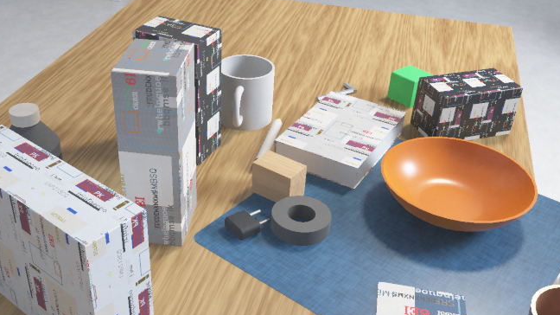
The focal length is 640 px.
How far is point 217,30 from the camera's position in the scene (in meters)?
0.782

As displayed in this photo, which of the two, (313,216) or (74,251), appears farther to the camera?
(313,216)

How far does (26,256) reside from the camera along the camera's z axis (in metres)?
0.539

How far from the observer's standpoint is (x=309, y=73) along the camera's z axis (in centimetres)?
108.4

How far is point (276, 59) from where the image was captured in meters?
1.124

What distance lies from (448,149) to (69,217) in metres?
0.517

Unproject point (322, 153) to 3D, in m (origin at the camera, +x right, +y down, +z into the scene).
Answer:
(0.053, -0.005, 0.813)

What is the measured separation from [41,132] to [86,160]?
0.529 ft

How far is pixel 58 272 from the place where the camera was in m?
0.510

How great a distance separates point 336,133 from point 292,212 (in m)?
0.159

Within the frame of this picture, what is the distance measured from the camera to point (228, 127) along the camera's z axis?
0.917 m

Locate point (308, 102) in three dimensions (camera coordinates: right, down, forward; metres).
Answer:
(0.044, -0.084, 0.996)

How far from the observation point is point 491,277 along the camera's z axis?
0.687 metres

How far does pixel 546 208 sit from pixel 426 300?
242 mm

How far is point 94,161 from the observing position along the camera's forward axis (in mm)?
826
